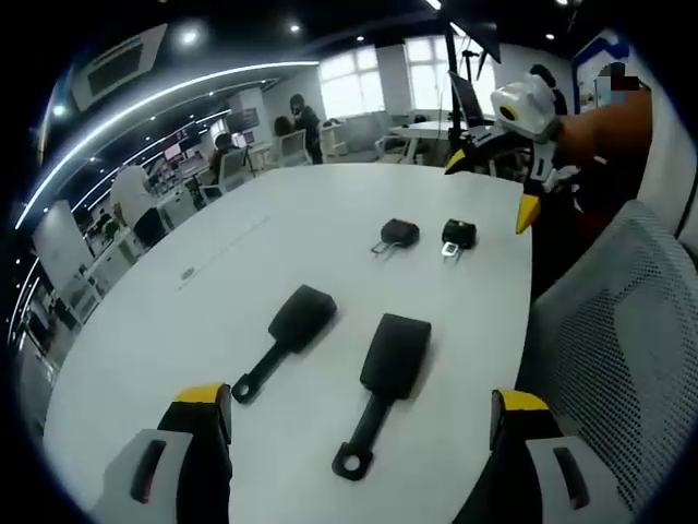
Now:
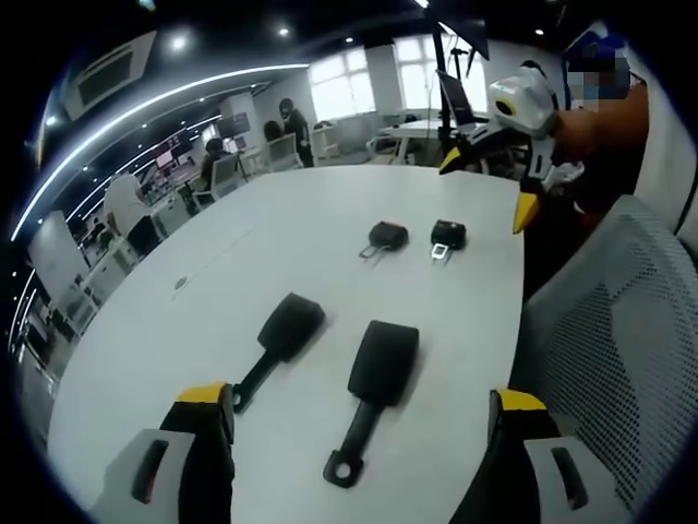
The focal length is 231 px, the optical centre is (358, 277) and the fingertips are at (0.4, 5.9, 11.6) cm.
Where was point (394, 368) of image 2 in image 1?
[405, 361]
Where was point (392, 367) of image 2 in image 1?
[403, 361]
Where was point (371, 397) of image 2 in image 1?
[382, 391]
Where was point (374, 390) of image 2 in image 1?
[385, 383]
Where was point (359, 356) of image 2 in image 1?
[372, 349]
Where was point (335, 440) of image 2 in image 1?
[345, 432]
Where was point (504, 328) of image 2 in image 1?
[511, 325]
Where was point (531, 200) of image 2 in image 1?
[533, 202]
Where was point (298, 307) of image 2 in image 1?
[309, 299]
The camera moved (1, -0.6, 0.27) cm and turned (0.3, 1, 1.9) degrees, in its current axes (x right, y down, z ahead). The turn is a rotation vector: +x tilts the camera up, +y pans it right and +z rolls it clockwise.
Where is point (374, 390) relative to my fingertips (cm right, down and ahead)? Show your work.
Match in image 1: (385, 383)
Lens distortion: too large to triangulate
Depth by eye ≈ 17.7 cm
Right of the camera ≈ 1.3 cm
Down from the camera ≈ 9.5 cm
From the fingertips = (right, down, depth) - fingertips = (1.3, 9.5, 17.7) - (0.4, 5.9, 11.6) = (0.9, 3.6, 6.1) cm
Would the fingertips close on that exact spot? no
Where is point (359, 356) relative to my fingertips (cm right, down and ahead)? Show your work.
Match in image 1: (372, 349)
Lens distortion: small
With the camera's turn undone = (372, 349) rotated by (-0.3, -1, -1.9) degrees = (370, 350)
Parallax in x = 370 - 359 = 11 px
Pixels from centre = 370 - 358 = 12 px
Depth = (focal length · move right - pixels from centre · move ahead) / parallax = (231 · 1 - 12 · 0.27) / 11 = (231 - 3.24) / 11 = 227.76 / 11 = 20.7 cm
Right of the camera ≈ 0.0 cm
Down from the camera ≈ 7.4 cm
From the fingertips = (right, down, depth) - fingertips = (0.0, 7.4, 20.7) - (0.4, 5.9, 11.6) = (-0.4, 1.5, 9.1) cm
Would the fingertips close on that exact spot? no
